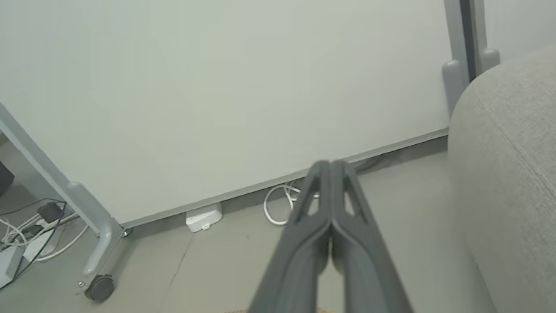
Checking the spot at (161, 28) against the spot at (524, 132), the one with less depth is the spot at (524, 132).
Measured in 3D, the distance from the spot at (99, 129) to the spot at (394, 62) is 68.2 cm.
Looking through the camera, the spot at (20, 207) is about 168.0 cm away.
The camera is separated from the spot at (174, 307) by 80.0 cm.
The segment joining the spot at (524, 132) and the spot at (161, 28) has a length of 65.9 cm.
The spot at (399, 188) appears at a camera distance of 78.8 cm.
The z-distance from the camera to the spot at (394, 62) is 69.0 cm.
